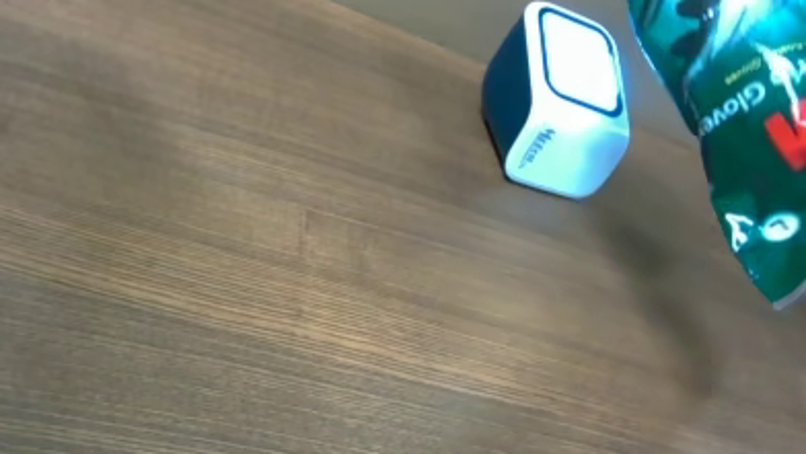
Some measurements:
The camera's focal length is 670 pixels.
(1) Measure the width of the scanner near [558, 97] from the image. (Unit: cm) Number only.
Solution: 10.2
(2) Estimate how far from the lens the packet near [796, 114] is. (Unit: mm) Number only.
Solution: 323
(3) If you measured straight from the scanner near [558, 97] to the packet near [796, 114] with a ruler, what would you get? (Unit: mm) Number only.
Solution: 165
